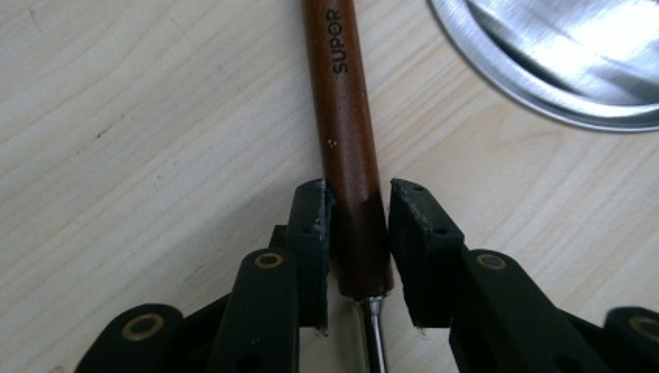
Between the point at (195, 52) and the wooden handle near (347, 132), which is at greater depth? -> the point at (195, 52)
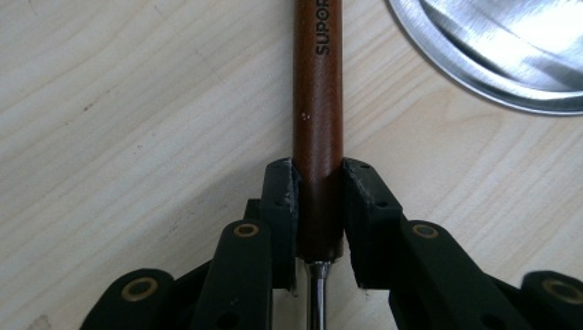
Between the point at (440, 164) and the brown wooden handle near (316, 103), which is at greater depth? -> the point at (440, 164)
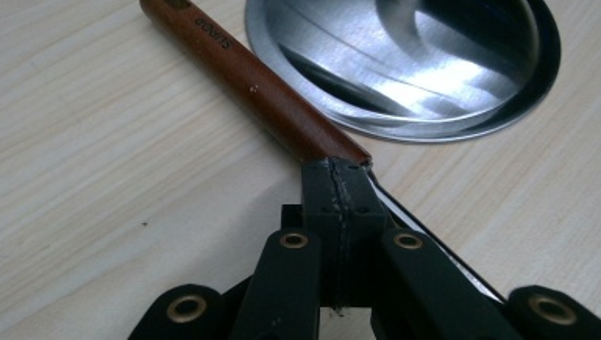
Between the wooden handle near (253, 83) and the steel shaft near (406, 216), which is at greater depth? -> the wooden handle
